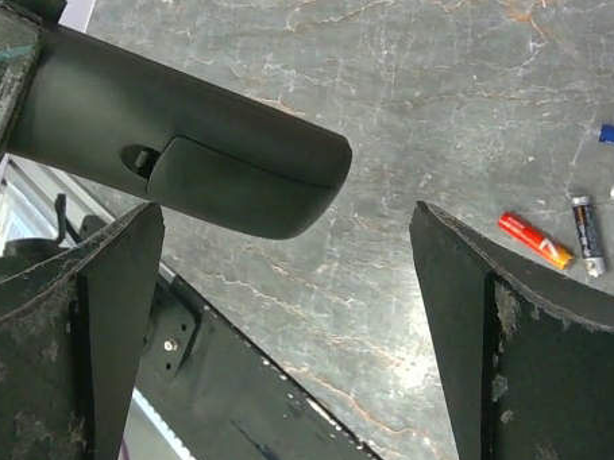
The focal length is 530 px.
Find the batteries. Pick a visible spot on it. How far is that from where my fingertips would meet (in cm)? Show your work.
Where the fingertips would meet: pixel (283, 216), depth: about 14.9 cm
Batteries: pixel (589, 235), depth: about 28.1 cm
Forward = object depth - fingertip depth = 28.1 - 14.9 = 13.2 cm
Right of the fingertips: about 16.2 cm
Down from the fingertips: about 2.7 cm
Distance = sqrt(forward^2 + right^2 + down^2) = sqrt(13.2^2 + 16.2^2 + 2.7^2) = 21.1 cm
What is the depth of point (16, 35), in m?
0.125
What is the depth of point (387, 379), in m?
0.350
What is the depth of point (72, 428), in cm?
8.9
